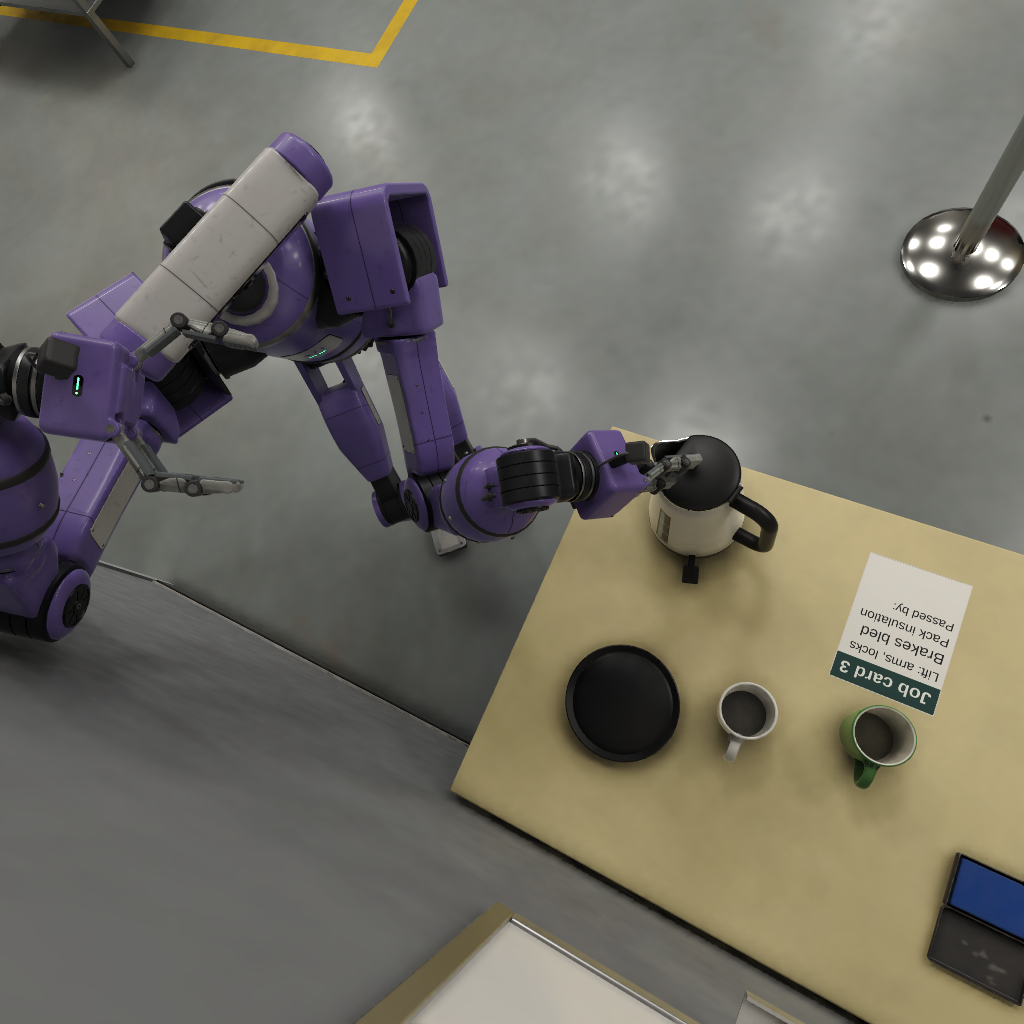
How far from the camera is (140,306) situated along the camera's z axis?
76.2 cm

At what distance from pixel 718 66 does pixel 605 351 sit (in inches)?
47.61

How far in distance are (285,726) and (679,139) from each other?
90.84 inches

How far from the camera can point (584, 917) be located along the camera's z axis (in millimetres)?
824

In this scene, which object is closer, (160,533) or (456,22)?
(160,533)

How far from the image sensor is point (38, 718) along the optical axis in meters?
0.655

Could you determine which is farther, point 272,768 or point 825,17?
point 825,17

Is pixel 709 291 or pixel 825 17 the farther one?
pixel 825 17

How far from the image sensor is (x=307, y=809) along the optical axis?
2.462 ft

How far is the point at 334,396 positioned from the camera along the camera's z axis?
4.892ft

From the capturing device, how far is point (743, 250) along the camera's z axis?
2.182m

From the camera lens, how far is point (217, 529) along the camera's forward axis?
2.306 metres

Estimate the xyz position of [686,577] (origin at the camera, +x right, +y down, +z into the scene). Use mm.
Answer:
(287, 108, 1114)

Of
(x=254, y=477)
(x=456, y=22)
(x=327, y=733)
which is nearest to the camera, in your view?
(x=327, y=733)

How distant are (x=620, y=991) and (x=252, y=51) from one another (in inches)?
148.88

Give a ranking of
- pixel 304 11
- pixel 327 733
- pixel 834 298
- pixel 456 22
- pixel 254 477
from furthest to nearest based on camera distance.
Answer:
pixel 304 11 → pixel 456 22 → pixel 254 477 → pixel 834 298 → pixel 327 733

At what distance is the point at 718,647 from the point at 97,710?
2.830 ft

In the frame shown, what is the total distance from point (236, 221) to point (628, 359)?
5.048 ft

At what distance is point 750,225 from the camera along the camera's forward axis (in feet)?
7.237

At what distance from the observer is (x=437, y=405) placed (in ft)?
3.395

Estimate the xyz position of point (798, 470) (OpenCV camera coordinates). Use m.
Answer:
(0.809, -0.117, 1.915)

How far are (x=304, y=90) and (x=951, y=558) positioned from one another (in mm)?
3101

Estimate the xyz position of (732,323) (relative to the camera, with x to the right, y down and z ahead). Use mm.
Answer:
(686, -586, 2108)
